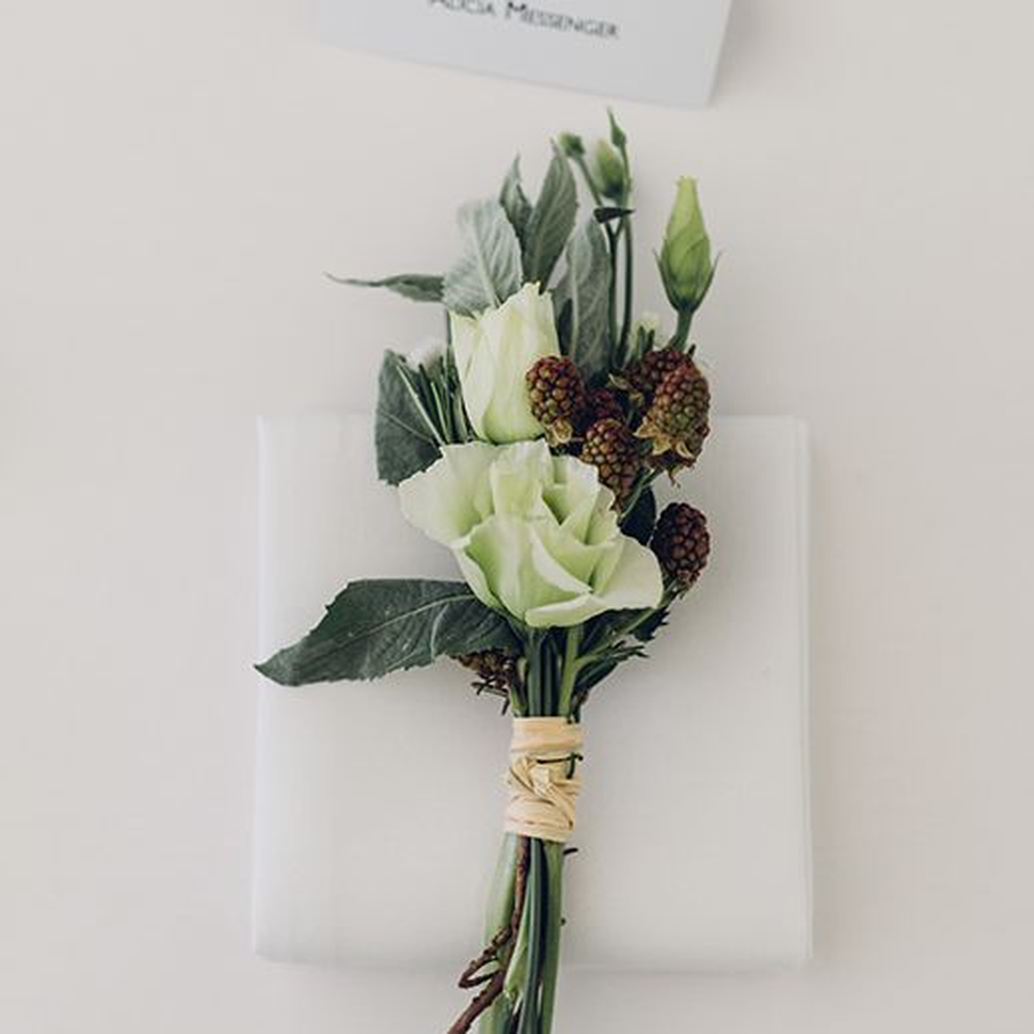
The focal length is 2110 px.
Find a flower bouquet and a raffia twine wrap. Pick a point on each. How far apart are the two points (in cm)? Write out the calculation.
Flower bouquet: pixel (537, 525), depth ≈ 43.7 cm
Raffia twine wrap: pixel (543, 777), depth ≈ 45.6 cm
Gap in the image plane ≈ 5.3 cm
Depth gap = 45.6 - 43.7 = 1.9 cm
Distance = sqrt(gap in the image plane^2 + depth gap^2) = sqrt(5.3^2 + 1.9^2) = 5.6 cm
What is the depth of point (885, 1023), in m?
0.492
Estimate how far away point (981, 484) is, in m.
0.514
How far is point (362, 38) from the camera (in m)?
0.513
